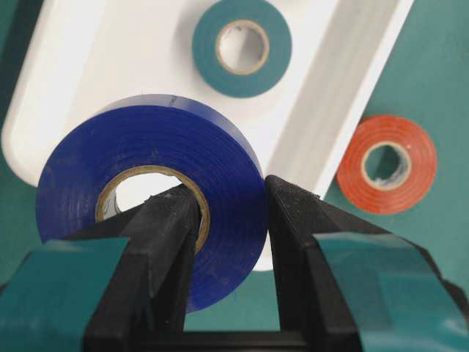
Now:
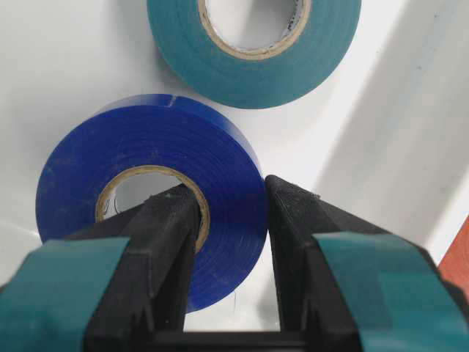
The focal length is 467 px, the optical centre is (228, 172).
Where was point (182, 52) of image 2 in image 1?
[209, 70]
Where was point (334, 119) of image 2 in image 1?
[286, 106]
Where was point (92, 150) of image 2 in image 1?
moved
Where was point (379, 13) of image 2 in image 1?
[306, 52]
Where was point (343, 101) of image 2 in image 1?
[290, 97]
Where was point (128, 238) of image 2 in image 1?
on the gripper
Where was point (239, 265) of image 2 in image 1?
moved
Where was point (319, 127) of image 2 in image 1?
[278, 110]
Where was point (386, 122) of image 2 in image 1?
[313, 107]
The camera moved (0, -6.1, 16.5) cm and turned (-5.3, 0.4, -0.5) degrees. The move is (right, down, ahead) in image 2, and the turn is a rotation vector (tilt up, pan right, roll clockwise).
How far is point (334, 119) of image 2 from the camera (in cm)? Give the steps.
Same point in image 1: (286, 106)
Lens distortion: small
With the camera's turn undone = (286, 106) rotated by (5.3, -0.4, 0.5) degrees = (284, 62)
Shift in y = 62 - 119 = -57 px
Pixels from centre = 62 - 172 = -110 px
Depth = (focal length * move down - pixels from centre * move ahead) / shift = (467 * (-6.1) - (-110) * 16.5) / (-57) = (-2848.7 - (-1815)) / (-57) = -1033.7 / (-57) = 18.1 cm
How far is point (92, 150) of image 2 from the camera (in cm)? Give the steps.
Same point in image 1: it moved, so can't triangulate
Estimated depth ~ 13.1 cm
